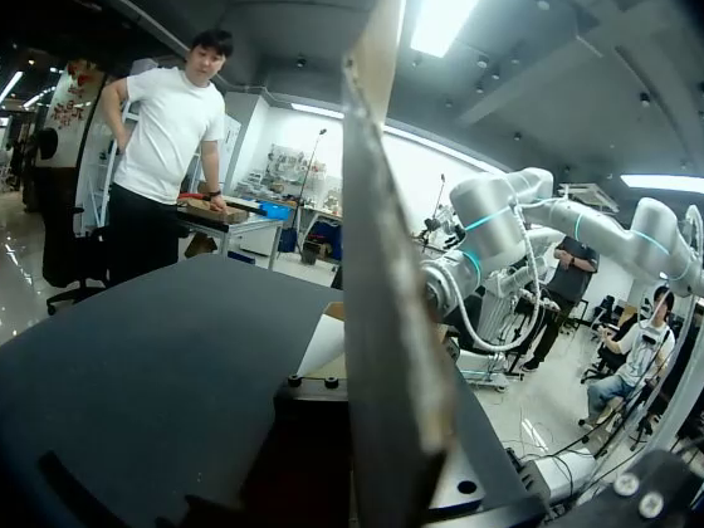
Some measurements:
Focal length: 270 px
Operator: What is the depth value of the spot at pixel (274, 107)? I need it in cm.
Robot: In camera coordinates, the spot at pixel (274, 107) has a depth of 424.1cm.
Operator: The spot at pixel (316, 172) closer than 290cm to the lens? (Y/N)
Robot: N
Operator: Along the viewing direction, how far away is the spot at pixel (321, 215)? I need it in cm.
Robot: Measured from the camera, the spot at pixel (321, 215) is 422.7cm away.
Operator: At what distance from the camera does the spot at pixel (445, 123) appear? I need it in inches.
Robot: In camera coordinates, the spot at pixel (445, 123) has a depth of 160.7in.
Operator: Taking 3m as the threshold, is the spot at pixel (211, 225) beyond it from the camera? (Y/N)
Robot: N
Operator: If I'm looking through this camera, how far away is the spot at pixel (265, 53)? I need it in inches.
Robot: The spot at pixel (265, 53) appears at a camera distance of 127.4in.
